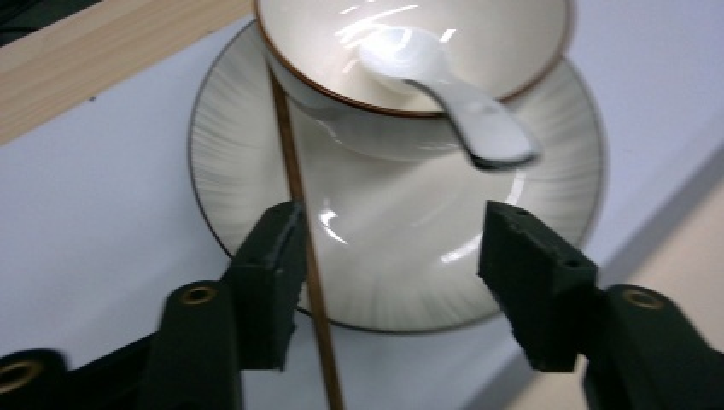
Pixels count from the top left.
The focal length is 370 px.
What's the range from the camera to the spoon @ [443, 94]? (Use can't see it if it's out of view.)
11.2 cm.
